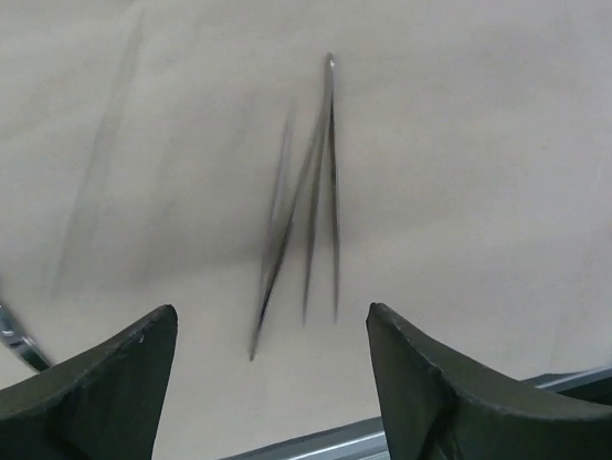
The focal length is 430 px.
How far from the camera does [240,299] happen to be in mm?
214

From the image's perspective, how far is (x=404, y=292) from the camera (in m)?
0.230

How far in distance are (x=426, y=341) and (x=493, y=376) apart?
23 mm

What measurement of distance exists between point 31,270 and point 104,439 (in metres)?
0.133

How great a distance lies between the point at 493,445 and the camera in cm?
6.1

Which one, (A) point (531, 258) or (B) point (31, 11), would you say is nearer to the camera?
(B) point (31, 11)

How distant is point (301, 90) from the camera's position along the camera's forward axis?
0.185 m

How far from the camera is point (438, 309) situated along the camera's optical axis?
23.8 centimetres

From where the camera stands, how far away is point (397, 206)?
21.2 cm

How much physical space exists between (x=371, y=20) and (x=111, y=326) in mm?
183

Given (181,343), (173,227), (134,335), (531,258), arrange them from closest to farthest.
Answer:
(134,335), (173,227), (181,343), (531,258)

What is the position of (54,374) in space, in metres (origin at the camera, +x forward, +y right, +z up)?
(0.088, -0.053, -0.030)

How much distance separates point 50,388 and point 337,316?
0.163 metres

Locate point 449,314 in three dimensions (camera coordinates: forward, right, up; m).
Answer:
(0.241, 0.080, -0.047)

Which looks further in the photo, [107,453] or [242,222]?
[242,222]

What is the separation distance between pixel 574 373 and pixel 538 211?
124 millimetres

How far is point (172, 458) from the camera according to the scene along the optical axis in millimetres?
241

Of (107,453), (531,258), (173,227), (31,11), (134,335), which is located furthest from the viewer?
(531,258)

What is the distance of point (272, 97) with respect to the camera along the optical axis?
183mm

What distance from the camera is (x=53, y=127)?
6.75 inches

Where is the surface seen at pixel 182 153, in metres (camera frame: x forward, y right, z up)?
(0.185, -0.053, 0.033)

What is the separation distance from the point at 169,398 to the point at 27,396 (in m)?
0.166

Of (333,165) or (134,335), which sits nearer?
(134,335)
